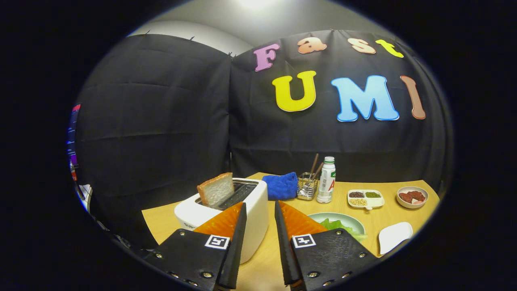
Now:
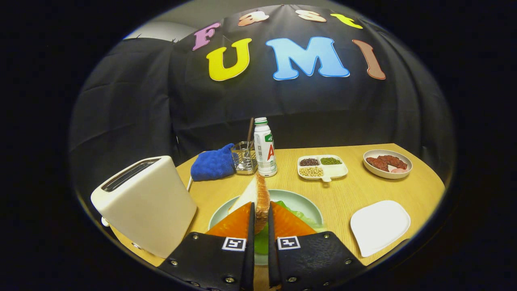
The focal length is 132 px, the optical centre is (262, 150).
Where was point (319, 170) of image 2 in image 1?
[364, 201]
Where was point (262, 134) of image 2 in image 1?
[329, 171]
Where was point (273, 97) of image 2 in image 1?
[334, 134]
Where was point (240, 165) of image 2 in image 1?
[302, 192]
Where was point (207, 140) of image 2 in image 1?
[266, 163]
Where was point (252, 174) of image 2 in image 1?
[310, 200]
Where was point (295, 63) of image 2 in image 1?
[355, 106]
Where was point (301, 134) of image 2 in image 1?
[352, 170]
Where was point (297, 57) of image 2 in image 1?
[357, 99]
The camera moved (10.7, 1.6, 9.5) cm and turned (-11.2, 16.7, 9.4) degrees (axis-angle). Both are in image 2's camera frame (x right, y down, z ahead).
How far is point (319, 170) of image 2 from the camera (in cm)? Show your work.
Match in image 1: (364, 201)
Lens distortion: too large to triangulate
Estimated depth ≈ 37.3 cm
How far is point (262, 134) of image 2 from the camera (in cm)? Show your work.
Match in image 1: (329, 171)
Lens distortion: too large to triangulate
Estimated depth ≈ 37.5 cm
